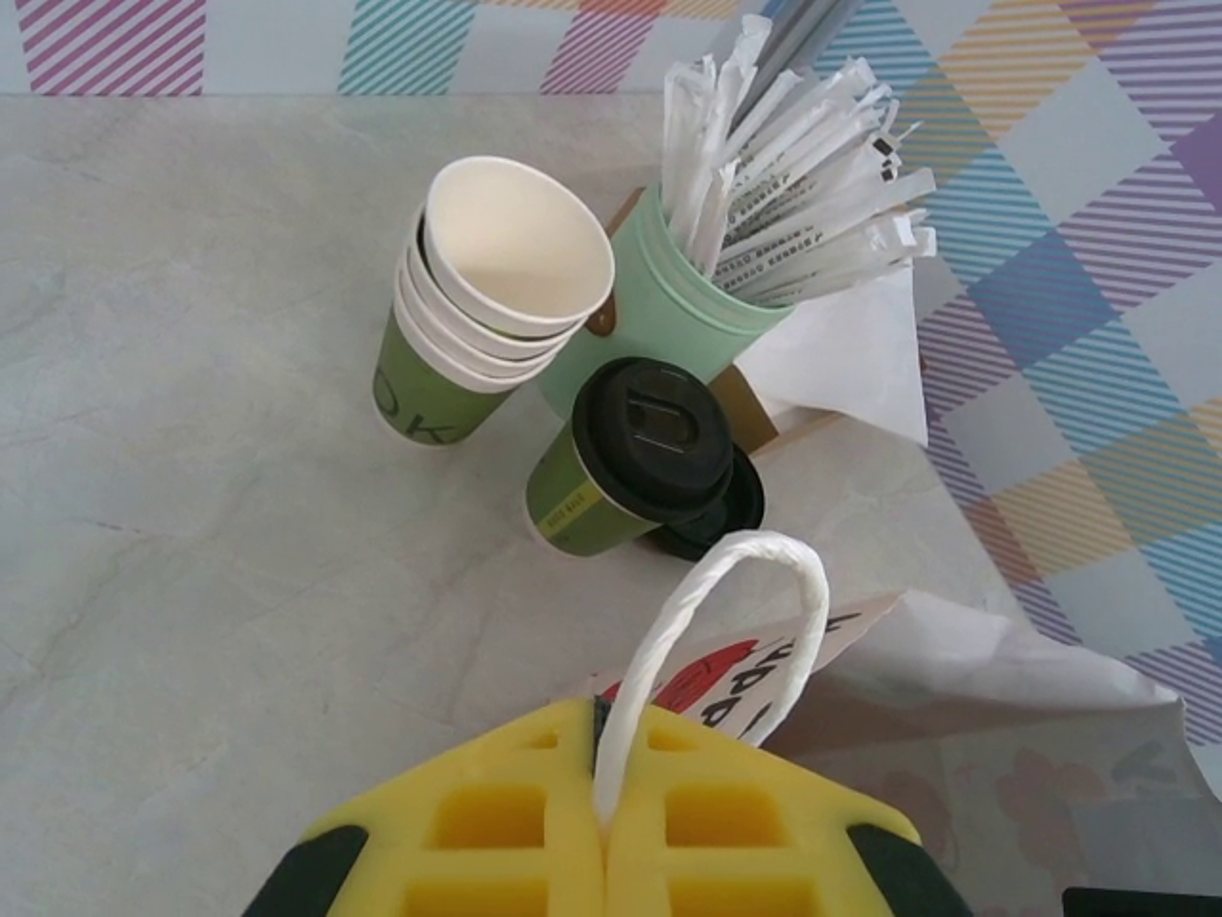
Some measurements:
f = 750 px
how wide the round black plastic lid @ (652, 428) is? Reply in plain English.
About 0.086 metres, judging by the image.

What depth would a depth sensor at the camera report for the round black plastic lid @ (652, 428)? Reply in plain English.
I'd estimate 0.366 metres.

